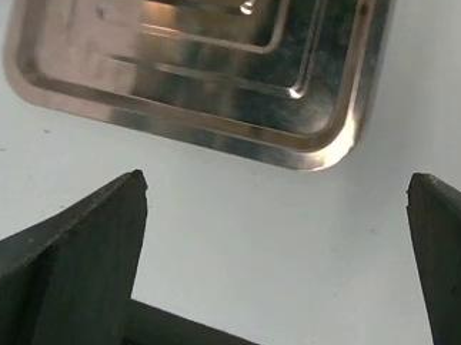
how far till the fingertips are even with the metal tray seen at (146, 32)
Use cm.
About 19.9 cm

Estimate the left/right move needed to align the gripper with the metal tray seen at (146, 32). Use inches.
3.5 in to the left

